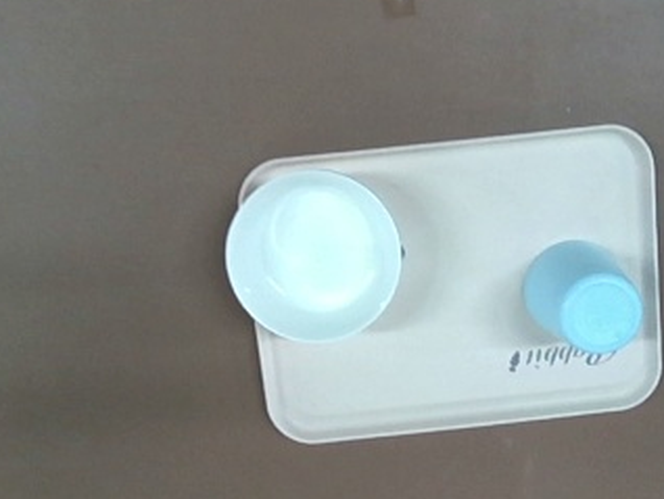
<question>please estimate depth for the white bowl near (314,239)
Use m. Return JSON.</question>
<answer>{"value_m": 0.588}</answer>
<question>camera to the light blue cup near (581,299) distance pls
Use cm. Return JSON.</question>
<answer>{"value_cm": 53.3}</answer>
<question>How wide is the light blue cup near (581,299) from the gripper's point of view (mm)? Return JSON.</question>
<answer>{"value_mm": 61}</answer>
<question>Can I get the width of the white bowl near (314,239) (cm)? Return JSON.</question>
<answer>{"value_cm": 12.0}</answer>
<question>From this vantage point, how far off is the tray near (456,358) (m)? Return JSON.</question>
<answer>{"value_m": 0.627}</answer>
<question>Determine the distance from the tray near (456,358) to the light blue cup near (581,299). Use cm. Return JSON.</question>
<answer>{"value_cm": 12.8}</answer>
